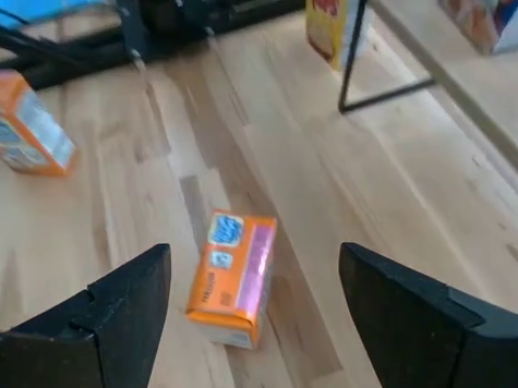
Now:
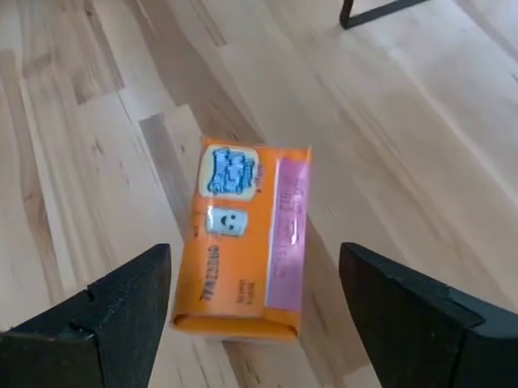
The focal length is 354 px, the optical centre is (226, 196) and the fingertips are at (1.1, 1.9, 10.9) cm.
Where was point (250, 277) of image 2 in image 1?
[229, 291]
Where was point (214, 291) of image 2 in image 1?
[209, 297]
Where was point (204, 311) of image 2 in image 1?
[203, 308]
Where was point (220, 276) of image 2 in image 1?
[213, 289]
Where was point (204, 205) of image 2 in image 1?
[209, 248]
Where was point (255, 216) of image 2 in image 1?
[237, 257]
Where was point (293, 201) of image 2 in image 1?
[261, 250]
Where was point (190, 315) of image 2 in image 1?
[196, 309]
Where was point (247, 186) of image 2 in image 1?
[234, 239]
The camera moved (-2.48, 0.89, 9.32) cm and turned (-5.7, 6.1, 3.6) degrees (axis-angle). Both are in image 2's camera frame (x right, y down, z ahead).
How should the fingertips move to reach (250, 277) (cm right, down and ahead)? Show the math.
In image 1: (229, 291)
Lens distortion: small
With the camera's turn undone = (229, 291) rotated by (5.7, -6.1, -3.6) degrees = (196, 255)
Parallax in x = 196 - 250 = -54 px
Pixels from centre = 196 - 226 = -30 px
Depth = (focal length · move right - pixels from centre · move ahead) / parallax = (354 · (-2.48) - (-30) · 9.32) / (-54) = (-877.92 - (-279.6)) / (-54) = -598.32 / (-54) = 11.1 cm
Right of the camera = (x - centre x) · depth / focal length = (250 - 226) · 11.1 / 354 = 0.8 cm
Down from the camera = (y - centre y) · depth / focal length = (277 - 196) · 11.1 / 354 = 2.5 cm
Offset = (right, down, depth) - fingertips = (0.8, 2.5, 11.1) - (1.1, 1.9, 10.9) = (-0.3, 0.6, 0.2) cm
Would closing now pinch that exact spot? yes
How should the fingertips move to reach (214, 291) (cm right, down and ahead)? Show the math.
In image 1: (209, 297)
Lens distortion: small
With the camera's turn undone = (209, 297) rotated by (5.7, -6.1, -3.6) degrees = (177, 263)
Parallax in x = 177 - 214 = -37 px
Pixels from centre = 177 - 226 = -49 px
Depth = (focal length · move right - pixels from centre · move ahead) / parallax = (354 · (-2.48) - (-49) · 9.32) / (-37) = (-877.92 - (-456.68)) / (-37) = -421.24 / (-37) = 11.4 cm
Right of the camera = (x - centre x) · depth / focal length = (214 - 226) · 11.4 / 354 = -0.4 cm
Down from the camera = (y - centre y) · depth / focal length = (291 - 196) · 11.4 / 354 = 3.1 cm
Offset = (right, down, depth) - fingertips = (-0.4, 3.1, 11.4) - (1.1, 1.9, 10.9) = (-1.5, 1.2, 0.5) cm
Would closing now pinch that exact spot? maybe
